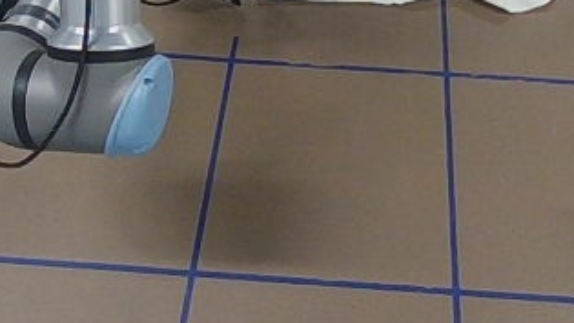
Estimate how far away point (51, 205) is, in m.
1.089
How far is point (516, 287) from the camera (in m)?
1.013
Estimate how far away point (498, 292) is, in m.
1.008
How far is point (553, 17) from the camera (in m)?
1.320
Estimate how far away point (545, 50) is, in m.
1.277
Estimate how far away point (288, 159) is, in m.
1.139
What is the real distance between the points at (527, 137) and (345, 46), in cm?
36.9
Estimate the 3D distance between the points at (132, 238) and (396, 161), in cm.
44.5
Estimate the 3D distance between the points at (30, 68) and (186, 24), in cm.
58.0
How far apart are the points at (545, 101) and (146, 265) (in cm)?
73.7
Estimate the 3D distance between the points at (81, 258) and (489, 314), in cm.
62.2
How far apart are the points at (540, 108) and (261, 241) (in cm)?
54.4
